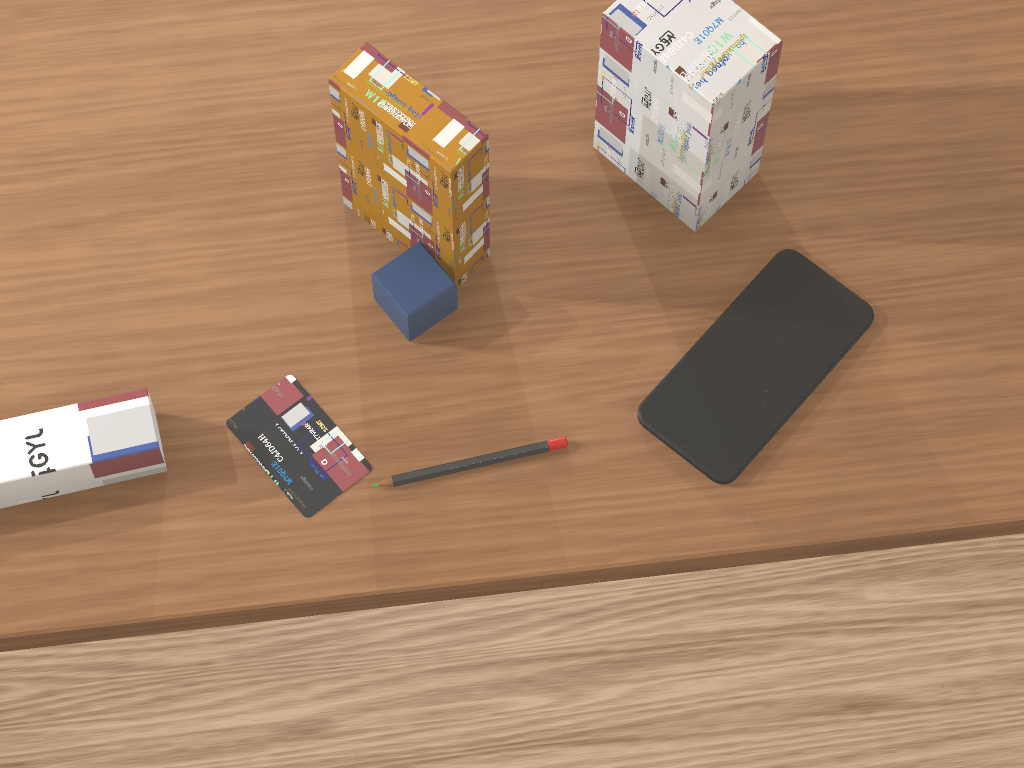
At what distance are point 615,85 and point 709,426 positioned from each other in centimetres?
22.4

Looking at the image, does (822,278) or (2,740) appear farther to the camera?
(2,740)

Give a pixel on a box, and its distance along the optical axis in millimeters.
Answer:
(685, 99), 1543 millimeters

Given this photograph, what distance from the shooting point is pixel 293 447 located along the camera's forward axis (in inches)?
63.41

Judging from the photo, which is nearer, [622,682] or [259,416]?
[259,416]

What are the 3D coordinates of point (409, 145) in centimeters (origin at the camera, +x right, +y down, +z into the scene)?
(-6.2, -14.3, 152.0)

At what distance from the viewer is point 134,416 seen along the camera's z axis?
1.576 m

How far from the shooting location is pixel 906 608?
2393 mm

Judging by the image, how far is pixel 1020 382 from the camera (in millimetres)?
1631

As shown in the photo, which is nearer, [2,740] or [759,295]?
[759,295]

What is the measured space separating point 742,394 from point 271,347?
0.306m

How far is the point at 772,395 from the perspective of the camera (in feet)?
5.308

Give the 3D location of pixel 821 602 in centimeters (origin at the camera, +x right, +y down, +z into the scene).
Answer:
(29.3, 20.7, 239.5)

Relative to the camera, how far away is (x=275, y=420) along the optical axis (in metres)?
1.618

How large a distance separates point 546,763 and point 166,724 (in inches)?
13.94

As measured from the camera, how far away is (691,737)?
2342 mm

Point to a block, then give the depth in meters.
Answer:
[414,291], 1.613 meters

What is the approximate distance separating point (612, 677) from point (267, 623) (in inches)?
12.94

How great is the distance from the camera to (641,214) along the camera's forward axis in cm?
167.9
